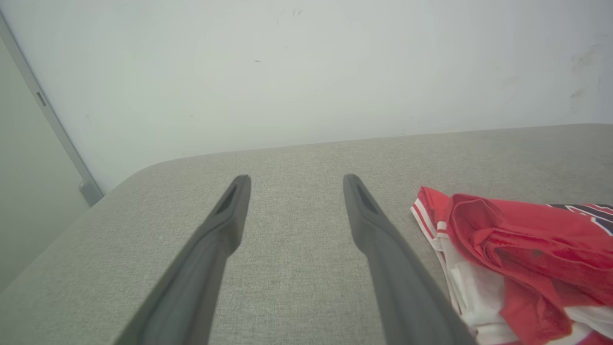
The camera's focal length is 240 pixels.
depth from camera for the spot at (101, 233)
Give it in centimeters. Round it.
31 cm
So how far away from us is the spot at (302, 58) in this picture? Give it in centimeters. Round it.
57 cm
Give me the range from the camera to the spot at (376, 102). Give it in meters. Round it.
0.62 m
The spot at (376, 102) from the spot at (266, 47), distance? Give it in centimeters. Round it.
31 cm
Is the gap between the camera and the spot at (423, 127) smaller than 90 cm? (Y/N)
Y
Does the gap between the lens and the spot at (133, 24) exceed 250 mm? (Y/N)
Y
